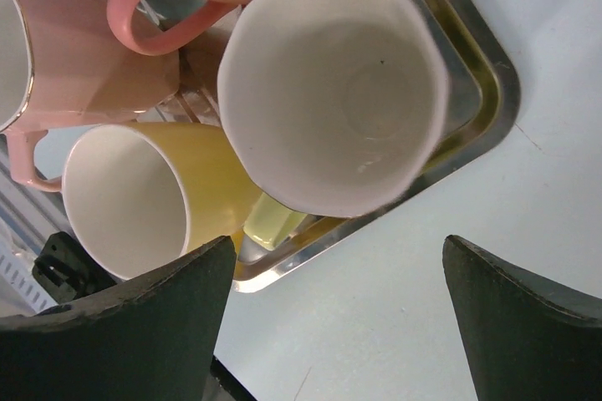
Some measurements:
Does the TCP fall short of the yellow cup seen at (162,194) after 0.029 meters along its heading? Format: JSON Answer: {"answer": true}
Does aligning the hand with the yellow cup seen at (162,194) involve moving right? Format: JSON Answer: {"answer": false}
